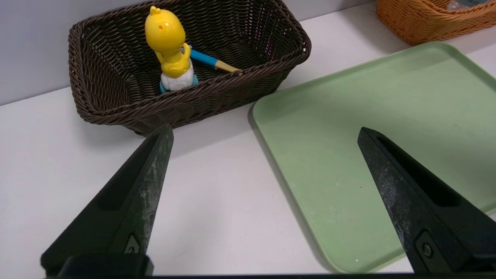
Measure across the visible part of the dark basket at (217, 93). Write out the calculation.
True size ≈ 30.1 cm
Edges: (71, 88), (301, 26)
Size in the image = √((301 - 71)² + (88 - 26)²) = 238 px
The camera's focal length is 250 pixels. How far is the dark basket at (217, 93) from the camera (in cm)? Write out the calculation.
Depth = focal length · true size / size in the image = 250 · 30.1 / 238 = 31.6 cm
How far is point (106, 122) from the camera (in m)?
0.276
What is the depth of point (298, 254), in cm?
28.3
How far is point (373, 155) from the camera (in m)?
0.109
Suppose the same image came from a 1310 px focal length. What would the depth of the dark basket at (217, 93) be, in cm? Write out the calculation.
Depth = focal length · true size / size in the image = 1310 · 30.1 / 238 = 165.7 cm
